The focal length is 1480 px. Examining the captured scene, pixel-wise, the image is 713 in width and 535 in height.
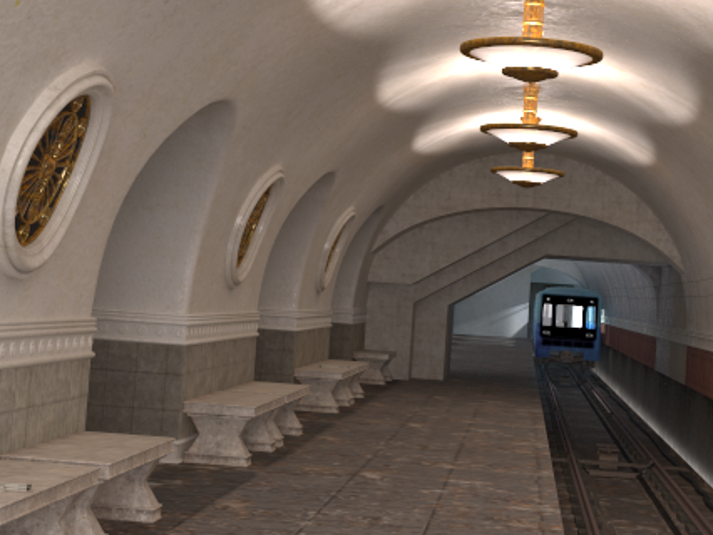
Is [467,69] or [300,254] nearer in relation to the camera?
[467,69]

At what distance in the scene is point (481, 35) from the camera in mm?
13658

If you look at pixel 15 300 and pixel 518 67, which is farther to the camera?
pixel 518 67

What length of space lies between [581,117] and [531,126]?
465 cm

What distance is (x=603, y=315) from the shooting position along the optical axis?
51.6m

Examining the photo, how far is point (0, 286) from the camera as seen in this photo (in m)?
7.96

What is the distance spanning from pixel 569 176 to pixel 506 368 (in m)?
9.63

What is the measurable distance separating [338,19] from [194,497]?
3666mm

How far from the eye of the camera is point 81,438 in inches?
362

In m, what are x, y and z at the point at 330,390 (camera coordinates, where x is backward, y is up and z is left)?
(-18.42, -1.51, 0.31)

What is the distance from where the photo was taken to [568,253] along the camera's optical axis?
2694 centimetres

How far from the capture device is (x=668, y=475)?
68.9ft

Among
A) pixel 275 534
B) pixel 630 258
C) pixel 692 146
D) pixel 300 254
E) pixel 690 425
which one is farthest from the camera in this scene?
pixel 630 258

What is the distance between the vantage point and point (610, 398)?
4158cm

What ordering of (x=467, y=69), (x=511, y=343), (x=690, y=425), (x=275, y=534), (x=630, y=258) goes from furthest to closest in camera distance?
(x=511, y=343) → (x=630, y=258) → (x=690, y=425) → (x=467, y=69) → (x=275, y=534)

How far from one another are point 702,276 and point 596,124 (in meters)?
4.18

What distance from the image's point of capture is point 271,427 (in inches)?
558

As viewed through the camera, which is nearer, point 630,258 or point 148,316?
point 148,316

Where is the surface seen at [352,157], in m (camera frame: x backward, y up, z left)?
(-17.22, 1.28, 0.05)

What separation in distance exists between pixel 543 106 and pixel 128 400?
8.15 metres

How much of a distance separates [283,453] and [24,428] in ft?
17.2

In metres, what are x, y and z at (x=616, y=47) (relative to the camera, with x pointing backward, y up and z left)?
(-13.57, 2.04, -2.41)

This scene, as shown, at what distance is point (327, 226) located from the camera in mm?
18911
